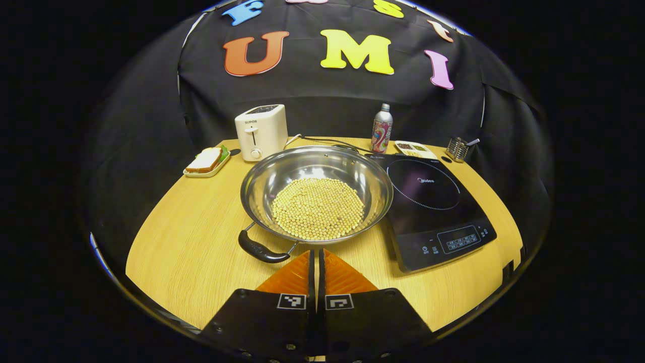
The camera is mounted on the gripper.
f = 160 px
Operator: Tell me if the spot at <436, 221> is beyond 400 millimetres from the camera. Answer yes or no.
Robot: No.
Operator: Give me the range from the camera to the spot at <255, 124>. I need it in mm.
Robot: 368 millimetres.
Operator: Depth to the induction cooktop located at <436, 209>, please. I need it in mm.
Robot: 238 millimetres.
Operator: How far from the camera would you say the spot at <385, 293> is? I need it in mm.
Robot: 66 millimetres.
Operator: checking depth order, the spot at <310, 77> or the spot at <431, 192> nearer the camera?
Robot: The spot at <431, 192>.
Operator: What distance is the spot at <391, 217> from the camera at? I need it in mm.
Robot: 231 millimetres.
